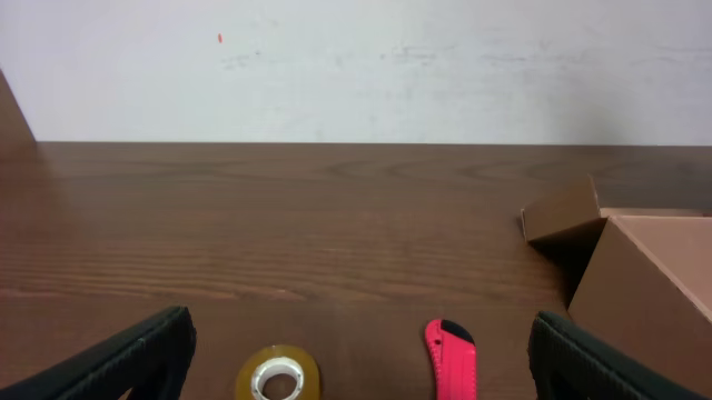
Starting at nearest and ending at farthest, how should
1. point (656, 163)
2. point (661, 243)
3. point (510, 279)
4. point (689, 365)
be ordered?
1. point (689, 365)
2. point (661, 243)
3. point (510, 279)
4. point (656, 163)

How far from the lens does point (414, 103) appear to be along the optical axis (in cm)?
55.9

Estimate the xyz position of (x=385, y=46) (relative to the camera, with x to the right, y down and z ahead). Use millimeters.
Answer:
(37, -221, 514)

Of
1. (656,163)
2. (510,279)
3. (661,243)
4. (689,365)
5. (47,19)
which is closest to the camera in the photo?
(689,365)

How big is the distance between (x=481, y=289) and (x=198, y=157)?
0.46 meters

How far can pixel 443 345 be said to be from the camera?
0.26 m

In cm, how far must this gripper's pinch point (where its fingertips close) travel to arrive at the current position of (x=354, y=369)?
19.0

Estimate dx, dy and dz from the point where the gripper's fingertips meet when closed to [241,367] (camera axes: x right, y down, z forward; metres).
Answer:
(-0.086, 0.089, 0.169)

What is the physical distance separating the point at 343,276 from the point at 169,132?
42.9 centimetres

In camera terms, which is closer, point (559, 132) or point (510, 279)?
point (510, 279)

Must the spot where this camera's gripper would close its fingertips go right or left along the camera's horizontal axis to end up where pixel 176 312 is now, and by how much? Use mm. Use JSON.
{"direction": "left", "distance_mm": 45}

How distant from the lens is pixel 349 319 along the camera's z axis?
0.30 meters

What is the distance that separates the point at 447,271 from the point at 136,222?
1.154 ft

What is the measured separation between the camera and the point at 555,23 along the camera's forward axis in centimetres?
49.8

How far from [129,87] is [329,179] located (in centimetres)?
34.9

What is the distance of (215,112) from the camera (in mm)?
572

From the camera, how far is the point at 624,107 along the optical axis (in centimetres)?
56.1

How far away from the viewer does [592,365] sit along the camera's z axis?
0.07 metres

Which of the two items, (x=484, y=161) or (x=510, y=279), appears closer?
(x=510, y=279)

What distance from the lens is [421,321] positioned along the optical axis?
300mm

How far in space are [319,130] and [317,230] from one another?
0.23 meters

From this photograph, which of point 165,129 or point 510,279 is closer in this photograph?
point 510,279

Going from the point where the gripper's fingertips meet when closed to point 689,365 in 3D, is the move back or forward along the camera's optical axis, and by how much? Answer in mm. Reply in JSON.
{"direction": "forward", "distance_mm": 90}

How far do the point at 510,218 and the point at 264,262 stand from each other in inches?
11.17

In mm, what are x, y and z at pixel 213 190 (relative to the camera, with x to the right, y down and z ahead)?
(-194, -14, 478)

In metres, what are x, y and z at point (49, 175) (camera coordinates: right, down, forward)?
(-0.445, -0.037, 0.512)

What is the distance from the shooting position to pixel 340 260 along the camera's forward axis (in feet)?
1.19
